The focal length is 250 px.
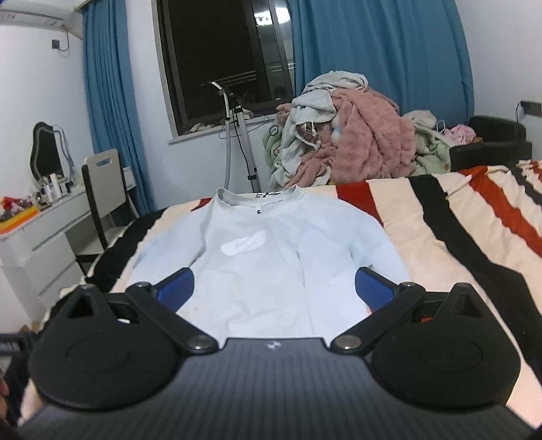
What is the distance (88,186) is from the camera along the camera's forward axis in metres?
1.059

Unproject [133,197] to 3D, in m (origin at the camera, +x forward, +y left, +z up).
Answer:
(1.798, 1.139, 0.100)

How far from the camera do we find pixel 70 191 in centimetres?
131.0

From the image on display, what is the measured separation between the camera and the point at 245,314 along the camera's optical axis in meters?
0.317

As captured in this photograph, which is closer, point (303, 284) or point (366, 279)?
point (366, 279)

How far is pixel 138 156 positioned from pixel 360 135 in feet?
5.380

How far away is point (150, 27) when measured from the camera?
1449mm

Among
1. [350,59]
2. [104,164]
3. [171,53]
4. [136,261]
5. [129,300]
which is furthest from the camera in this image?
[171,53]

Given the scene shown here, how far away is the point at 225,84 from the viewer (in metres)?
1.733

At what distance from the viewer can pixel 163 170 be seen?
1.877 meters

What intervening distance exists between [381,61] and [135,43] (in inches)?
75.07

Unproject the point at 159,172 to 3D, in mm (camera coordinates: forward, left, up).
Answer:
(1883, 936, 302)

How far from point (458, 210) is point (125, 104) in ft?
7.048

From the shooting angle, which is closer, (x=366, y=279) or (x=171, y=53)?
(x=366, y=279)

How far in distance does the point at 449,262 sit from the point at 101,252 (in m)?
1.565

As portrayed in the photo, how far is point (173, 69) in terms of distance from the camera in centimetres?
166.3

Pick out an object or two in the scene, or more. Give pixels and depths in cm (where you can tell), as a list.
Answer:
- garment steamer stand (241,135): 141.0 cm
- pale blue collarless shirt (268,257): 43.4 cm
- black armchair (491,142)

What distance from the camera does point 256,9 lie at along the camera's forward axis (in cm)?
147.3
